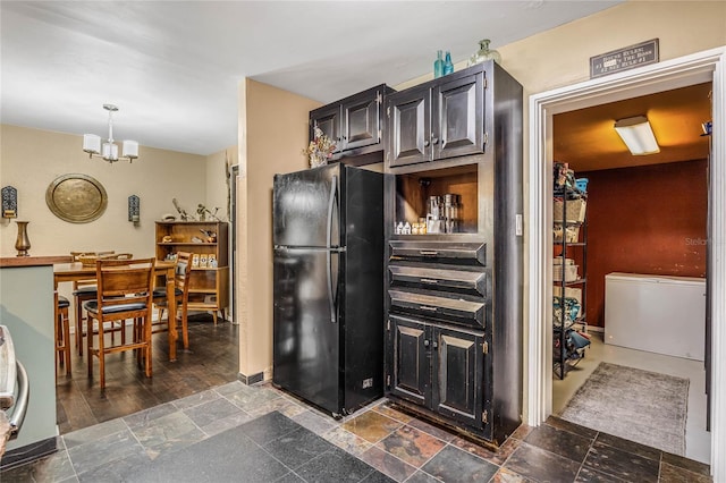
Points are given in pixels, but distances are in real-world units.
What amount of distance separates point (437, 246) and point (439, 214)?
403 millimetres

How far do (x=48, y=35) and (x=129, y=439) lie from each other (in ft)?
8.73

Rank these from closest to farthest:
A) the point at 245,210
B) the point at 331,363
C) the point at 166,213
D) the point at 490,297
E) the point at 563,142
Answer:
the point at 490,297 < the point at 331,363 < the point at 245,210 < the point at 563,142 < the point at 166,213

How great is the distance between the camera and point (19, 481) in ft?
6.06

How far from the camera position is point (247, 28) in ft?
7.68

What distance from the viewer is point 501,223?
219 centimetres

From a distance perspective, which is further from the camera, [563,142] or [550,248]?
[563,142]

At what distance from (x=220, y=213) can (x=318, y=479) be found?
471 centimetres

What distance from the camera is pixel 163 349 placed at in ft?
12.9

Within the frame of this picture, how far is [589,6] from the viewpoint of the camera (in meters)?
2.08

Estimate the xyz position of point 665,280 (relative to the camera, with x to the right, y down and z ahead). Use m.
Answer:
(3.58, 0.46, 4.30)

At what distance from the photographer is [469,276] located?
86.3 inches

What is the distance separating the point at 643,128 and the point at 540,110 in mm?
1940

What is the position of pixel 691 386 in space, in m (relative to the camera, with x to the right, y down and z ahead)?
(2.92, 1.28, 3.22)

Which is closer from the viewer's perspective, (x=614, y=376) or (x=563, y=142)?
(x=614, y=376)

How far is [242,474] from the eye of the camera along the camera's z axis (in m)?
1.92

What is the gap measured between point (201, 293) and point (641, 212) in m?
6.19

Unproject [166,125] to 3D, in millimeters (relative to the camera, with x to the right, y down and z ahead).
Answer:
(-2377, -1404, 4387)

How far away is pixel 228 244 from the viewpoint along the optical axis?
5320 millimetres

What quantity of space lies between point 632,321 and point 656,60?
11.8 ft

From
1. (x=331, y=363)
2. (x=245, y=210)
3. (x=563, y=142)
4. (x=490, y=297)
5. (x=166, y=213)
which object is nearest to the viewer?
(x=490, y=297)

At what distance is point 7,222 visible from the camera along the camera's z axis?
4.34m

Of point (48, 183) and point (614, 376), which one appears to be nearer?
point (614, 376)
